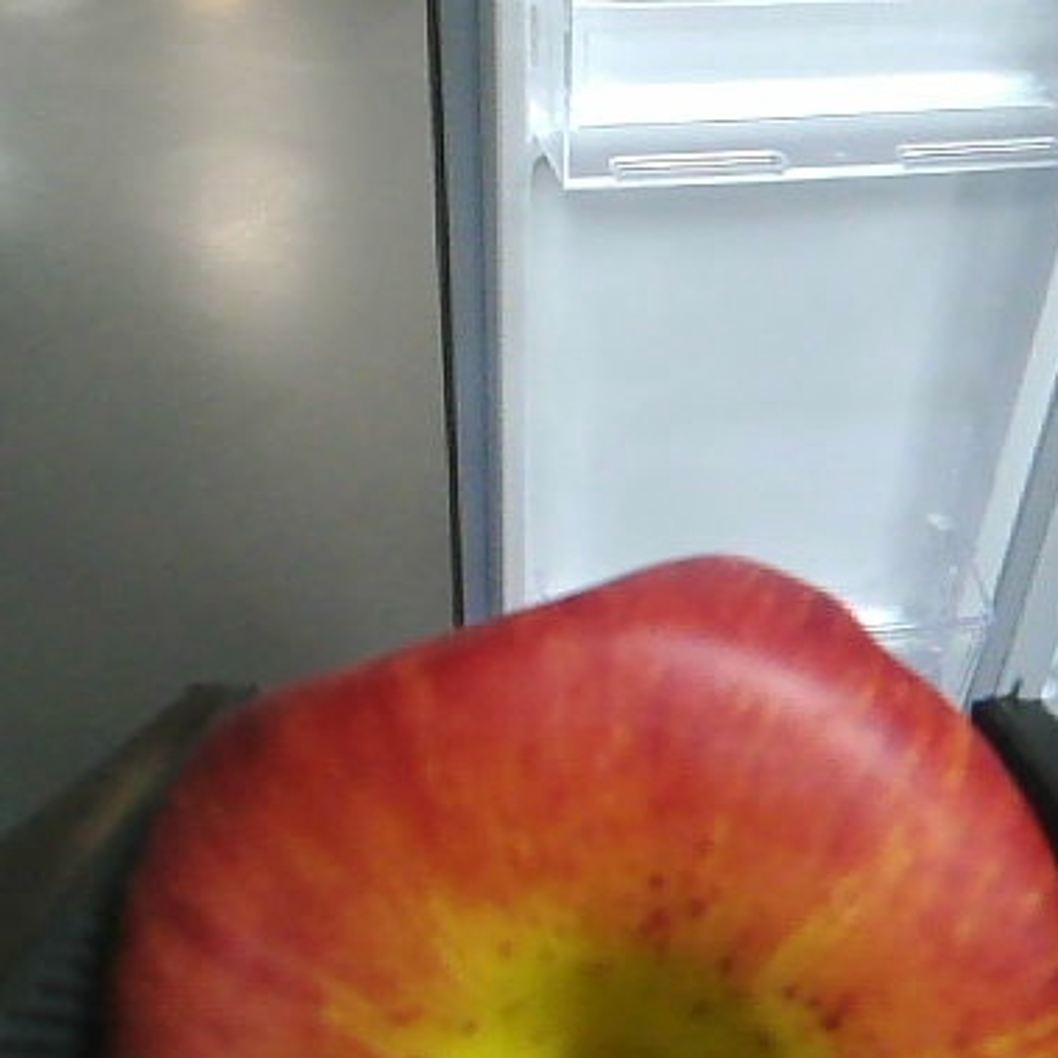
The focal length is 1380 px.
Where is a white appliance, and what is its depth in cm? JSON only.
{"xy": [838, 121], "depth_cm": 65.8}
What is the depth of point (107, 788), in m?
0.095
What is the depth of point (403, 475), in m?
2.103
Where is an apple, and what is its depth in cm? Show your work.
Location: (635, 866)
Edges: (140, 859), (1053, 859)
Apparent size = 1053 - 140 = 913 px
Actual size ~ 5.9 cm
Depth = focal length * actual size / apparent size = 1380 * 5.9 / 913 = 8.9 cm
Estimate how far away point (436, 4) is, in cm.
62.9
